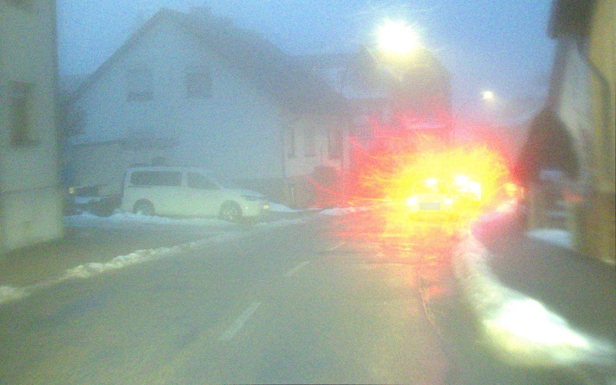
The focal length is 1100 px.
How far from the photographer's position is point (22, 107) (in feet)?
75.0

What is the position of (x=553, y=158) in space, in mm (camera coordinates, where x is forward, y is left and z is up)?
(30035, -6754, 832)

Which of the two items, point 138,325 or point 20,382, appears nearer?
point 20,382

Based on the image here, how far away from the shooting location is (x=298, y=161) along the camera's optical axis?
4741 centimetres

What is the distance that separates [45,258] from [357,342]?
388 inches

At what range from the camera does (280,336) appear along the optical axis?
10633 millimetres

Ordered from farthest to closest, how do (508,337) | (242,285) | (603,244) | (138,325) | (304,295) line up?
(603,244), (242,285), (304,295), (138,325), (508,337)

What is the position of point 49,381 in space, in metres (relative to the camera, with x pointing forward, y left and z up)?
(8.40, 1.96, -1.46)

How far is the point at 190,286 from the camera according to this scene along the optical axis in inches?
617

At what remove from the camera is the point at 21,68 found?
69.1 feet

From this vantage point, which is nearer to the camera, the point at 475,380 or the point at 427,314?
the point at 475,380

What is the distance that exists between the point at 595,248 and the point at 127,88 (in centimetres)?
3223

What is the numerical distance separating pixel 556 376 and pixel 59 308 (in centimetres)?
654

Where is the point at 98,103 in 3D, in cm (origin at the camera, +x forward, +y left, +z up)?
(4871, 921, 377)

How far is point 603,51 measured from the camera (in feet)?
60.0

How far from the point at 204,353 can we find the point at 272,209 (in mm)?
25697

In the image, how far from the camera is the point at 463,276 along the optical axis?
16547 mm

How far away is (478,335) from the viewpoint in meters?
10.8

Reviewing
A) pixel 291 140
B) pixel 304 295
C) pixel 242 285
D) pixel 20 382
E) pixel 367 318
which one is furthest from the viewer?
pixel 291 140

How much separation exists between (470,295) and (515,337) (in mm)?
4209

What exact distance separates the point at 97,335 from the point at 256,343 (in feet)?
5.28

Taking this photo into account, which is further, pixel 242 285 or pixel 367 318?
pixel 242 285

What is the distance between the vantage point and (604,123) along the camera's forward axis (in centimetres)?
1852
